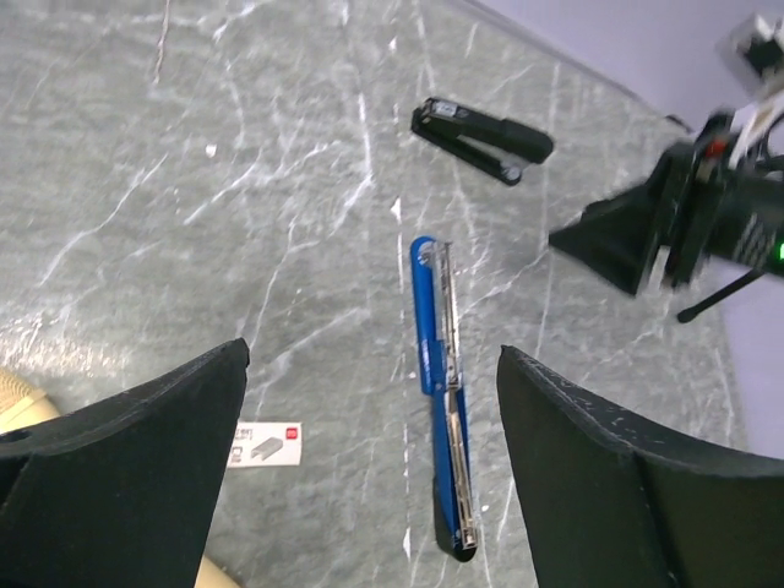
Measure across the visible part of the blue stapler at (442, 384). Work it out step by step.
Physical size ≈ 28.6 cm
Endpoints: (429, 237), (458, 559)
Apparent size = √((458 - 429)² + (559 - 237)²) = 323 px
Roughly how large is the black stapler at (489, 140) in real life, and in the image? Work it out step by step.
Physical size ≈ 13.9 cm
Endpoints: (421, 106), (535, 163)
Apparent size = √((535 - 421)² + (163 - 106)²) = 127 px
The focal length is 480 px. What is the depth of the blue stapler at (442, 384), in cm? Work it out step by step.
Distance from the camera = focal length · physical size / apparent size = 480 · 28.6 / 323 = 42.5 cm
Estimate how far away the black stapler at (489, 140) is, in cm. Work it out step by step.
Distance from the camera = focal length · physical size / apparent size = 480 · 13.9 / 127 = 52.5 cm
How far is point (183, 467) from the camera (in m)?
0.10
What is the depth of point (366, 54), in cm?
50.1
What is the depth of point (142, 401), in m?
0.10
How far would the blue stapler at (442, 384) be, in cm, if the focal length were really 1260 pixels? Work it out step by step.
Distance from the camera = focal length · physical size / apparent size = 1260 · 28.6 / 323 = 111.6 cm
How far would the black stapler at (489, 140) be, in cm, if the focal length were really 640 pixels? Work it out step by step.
Distance from the camera = focal length · physical size / apparent size = 640 · 13.9 / 127 = 70.0 cm
